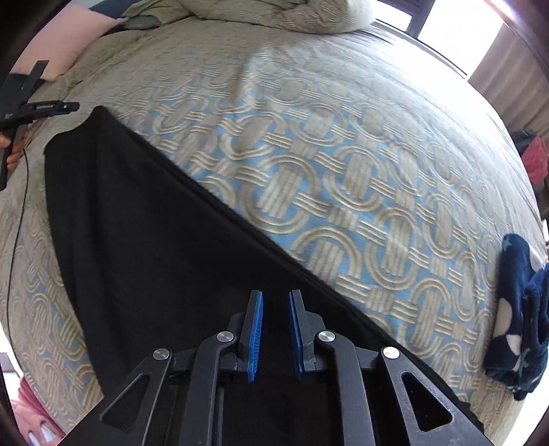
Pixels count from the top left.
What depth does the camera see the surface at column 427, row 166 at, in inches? 9.0
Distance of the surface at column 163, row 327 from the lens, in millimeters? 136
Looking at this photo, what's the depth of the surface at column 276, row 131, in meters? 0.220
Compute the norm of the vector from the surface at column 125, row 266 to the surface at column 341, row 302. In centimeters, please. 18.1
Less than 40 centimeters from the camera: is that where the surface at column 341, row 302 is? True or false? True.
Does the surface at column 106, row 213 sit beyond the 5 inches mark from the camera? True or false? True.
